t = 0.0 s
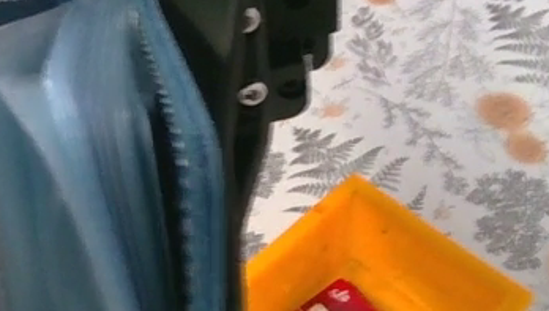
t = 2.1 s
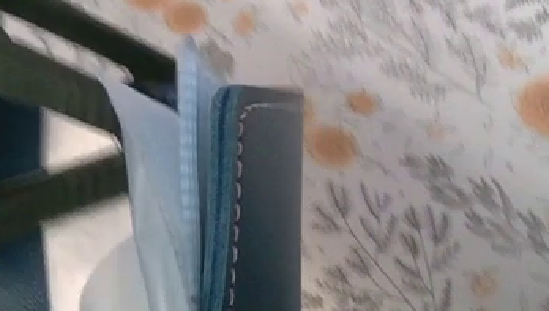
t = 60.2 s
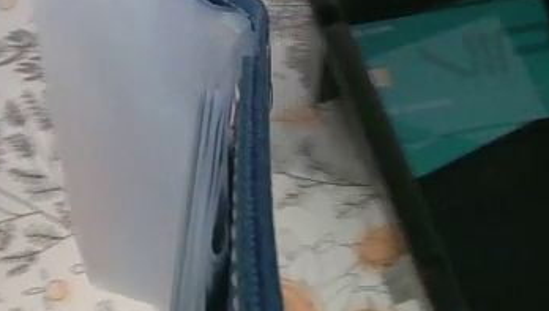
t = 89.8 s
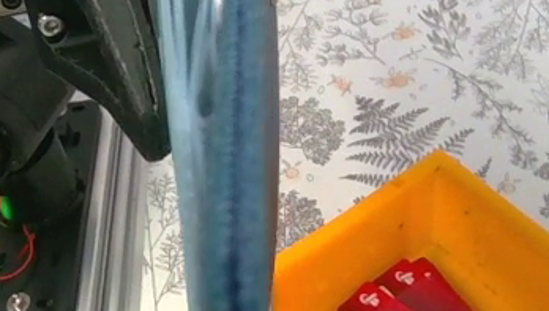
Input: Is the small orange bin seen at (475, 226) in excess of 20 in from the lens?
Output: no
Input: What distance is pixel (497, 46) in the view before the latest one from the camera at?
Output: ~11.5 in
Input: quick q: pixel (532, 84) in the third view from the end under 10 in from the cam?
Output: no
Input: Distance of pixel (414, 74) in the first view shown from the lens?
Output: ~22.9 in
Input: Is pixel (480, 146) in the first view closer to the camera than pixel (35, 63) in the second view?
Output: no
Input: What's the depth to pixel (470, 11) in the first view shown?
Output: ~24.9 in
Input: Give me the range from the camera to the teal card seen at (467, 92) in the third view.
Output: ~11.4 in
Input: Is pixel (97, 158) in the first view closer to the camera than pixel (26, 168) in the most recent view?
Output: yes
